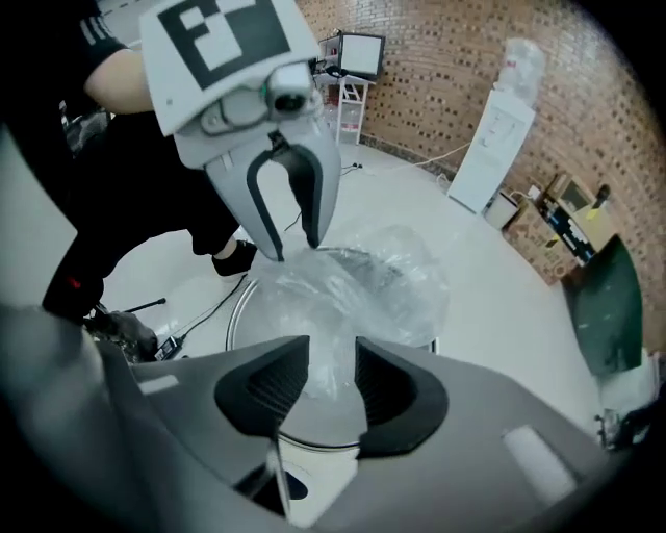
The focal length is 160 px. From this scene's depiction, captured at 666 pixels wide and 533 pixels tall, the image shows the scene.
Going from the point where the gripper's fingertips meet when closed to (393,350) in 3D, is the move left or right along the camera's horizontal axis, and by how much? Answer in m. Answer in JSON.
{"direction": "right", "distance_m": 0.039}

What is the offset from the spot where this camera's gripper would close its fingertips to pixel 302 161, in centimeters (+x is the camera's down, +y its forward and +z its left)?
(-13.9, 1.4, 1.9)

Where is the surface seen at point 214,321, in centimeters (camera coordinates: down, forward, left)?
(19.5, 42.0, 38.3)

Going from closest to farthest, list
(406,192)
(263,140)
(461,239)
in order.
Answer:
1. (263,140)
2. (461,239)
3. (406,192)

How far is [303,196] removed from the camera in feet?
0.490

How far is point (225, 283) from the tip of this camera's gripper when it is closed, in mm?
552

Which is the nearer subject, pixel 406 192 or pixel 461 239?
pixel 461 239

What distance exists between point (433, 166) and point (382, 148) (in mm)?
636

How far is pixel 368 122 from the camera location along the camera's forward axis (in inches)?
58.37

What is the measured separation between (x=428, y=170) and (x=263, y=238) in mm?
1854

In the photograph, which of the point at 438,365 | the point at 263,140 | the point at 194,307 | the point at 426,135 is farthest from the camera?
the point at 426,135

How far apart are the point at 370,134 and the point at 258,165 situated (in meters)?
2.137

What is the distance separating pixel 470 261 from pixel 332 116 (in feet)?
6.163

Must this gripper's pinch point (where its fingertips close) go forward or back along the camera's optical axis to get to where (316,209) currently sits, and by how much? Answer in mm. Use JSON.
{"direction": "forward", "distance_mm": 32}

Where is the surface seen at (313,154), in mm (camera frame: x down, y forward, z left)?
(-84, 109, 15)

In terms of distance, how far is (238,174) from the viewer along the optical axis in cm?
8.8

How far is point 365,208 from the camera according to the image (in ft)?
2.665

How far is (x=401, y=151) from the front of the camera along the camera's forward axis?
1441 mm

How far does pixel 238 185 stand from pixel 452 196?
143.6cm

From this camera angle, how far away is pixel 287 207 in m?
0.784

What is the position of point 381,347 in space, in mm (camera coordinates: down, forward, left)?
(48, 79, -27)

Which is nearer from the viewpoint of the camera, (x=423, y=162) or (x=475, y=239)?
(x=475, y=239)

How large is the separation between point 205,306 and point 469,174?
165.6 centimetres

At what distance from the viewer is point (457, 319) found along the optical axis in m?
0.472

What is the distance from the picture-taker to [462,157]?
103.8 centimetres

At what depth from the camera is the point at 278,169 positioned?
3.556ft

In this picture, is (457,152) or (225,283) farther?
(457,152)
